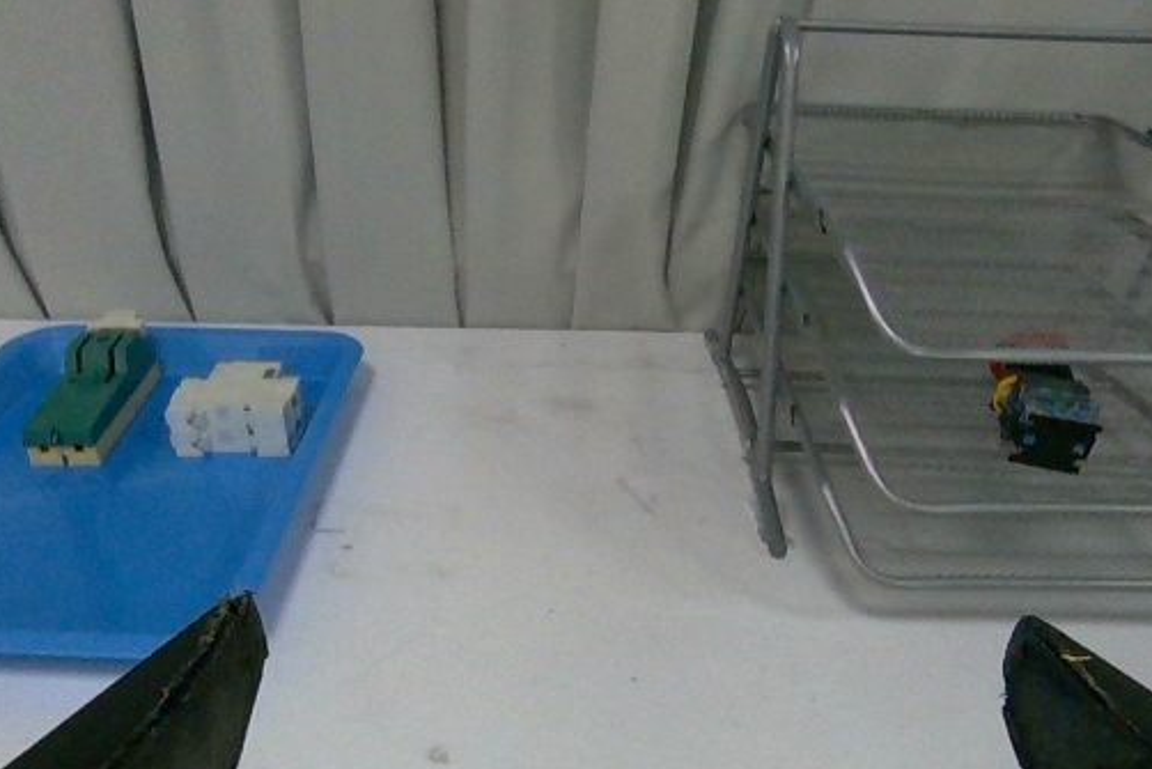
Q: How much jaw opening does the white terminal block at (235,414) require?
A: Best guess: 3.3 inches.
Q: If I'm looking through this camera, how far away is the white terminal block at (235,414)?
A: 22.3 inches or so.
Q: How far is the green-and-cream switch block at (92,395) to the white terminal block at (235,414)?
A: Approximately 4.1 inches.
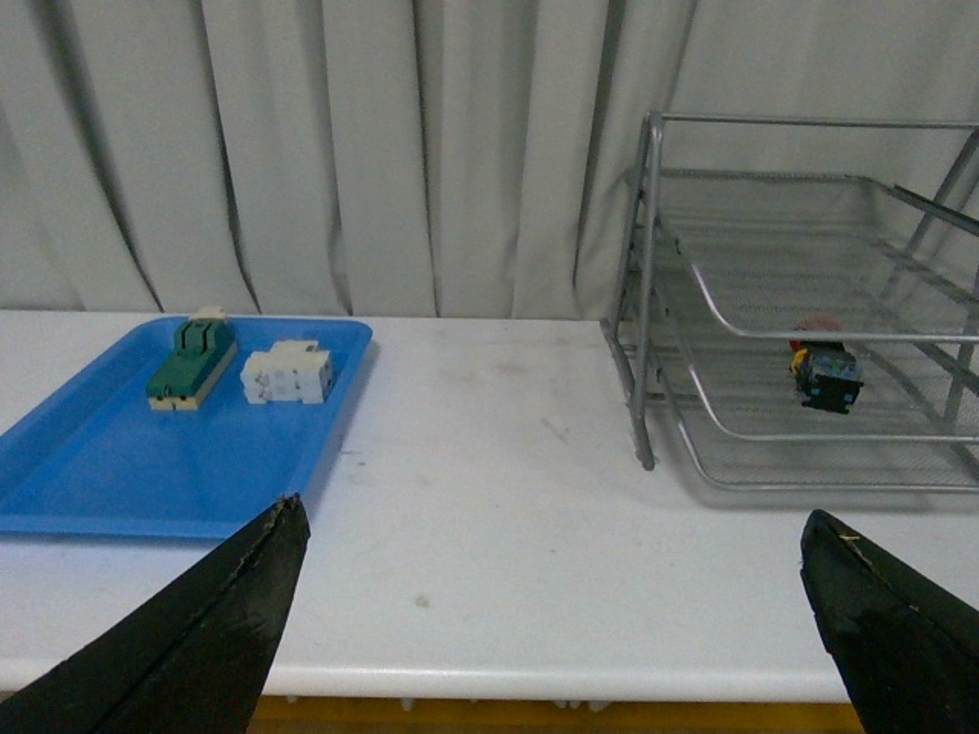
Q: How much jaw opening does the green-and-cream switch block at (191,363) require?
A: Best guess: 2.1 inches.
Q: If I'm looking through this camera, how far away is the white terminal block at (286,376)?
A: 22.3 inches or so.
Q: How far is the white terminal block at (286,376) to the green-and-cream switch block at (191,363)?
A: Approximately 4.1 inches.
